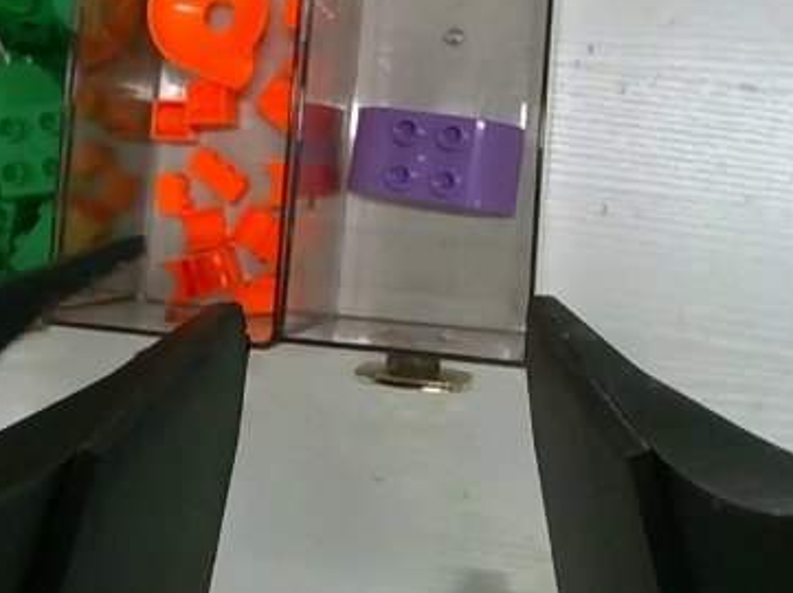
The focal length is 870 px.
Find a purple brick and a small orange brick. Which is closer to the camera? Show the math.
Purple brick: pixel (418, 157), depth: about 30.4 cm
Small orange brick: pixel (170, 113), depth: about 33.8 cm
Comparison: 30.4 < 33.8
Closer to the camera: purple brick
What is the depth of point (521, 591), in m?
0.315
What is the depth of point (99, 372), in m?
0.348
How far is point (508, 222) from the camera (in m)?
0.321
